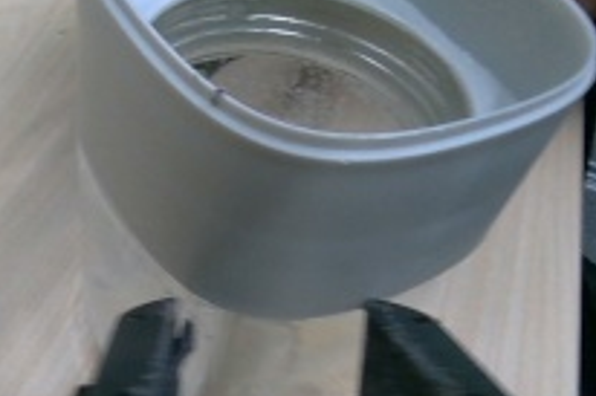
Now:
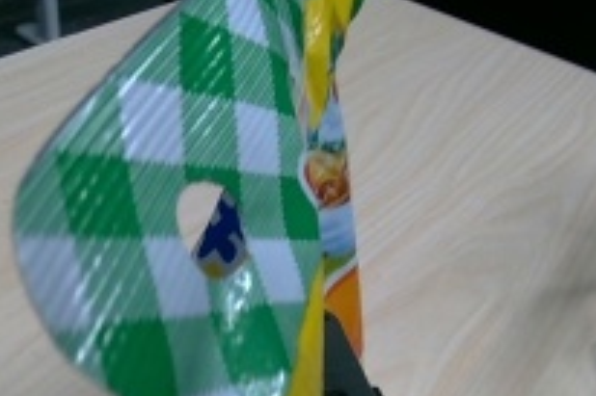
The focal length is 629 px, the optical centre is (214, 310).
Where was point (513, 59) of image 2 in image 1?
out of view
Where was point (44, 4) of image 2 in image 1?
out of view
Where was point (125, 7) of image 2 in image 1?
out of view
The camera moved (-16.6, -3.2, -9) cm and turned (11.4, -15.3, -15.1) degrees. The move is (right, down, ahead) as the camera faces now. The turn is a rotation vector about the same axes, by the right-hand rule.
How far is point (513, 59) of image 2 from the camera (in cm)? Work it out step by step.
In image 1: out of view, so can't triangulate
Estimated depth ≈ 54.3 cm
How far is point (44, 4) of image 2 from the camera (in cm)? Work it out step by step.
In image 1: out of view, so can't triangulate
Estimated depth ≈ 173.8 cm
